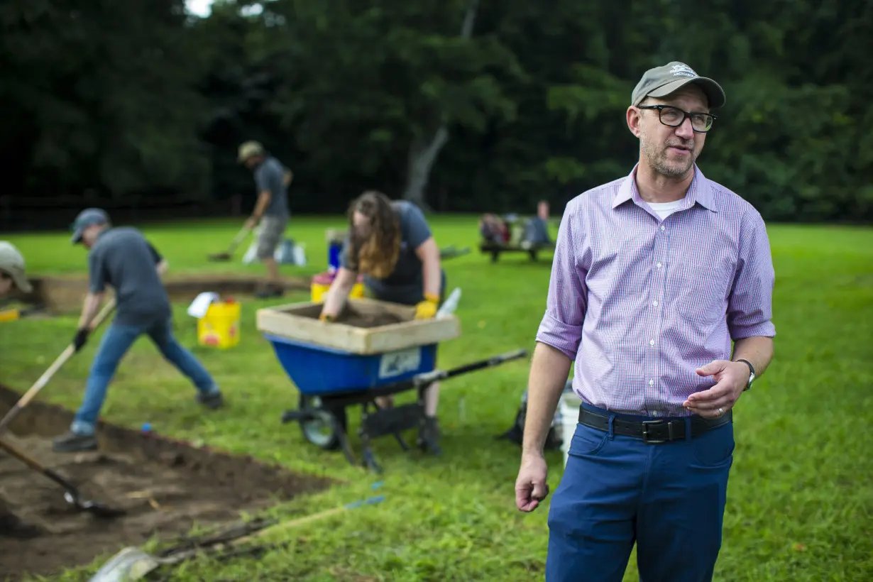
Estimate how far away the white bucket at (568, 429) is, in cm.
475.0
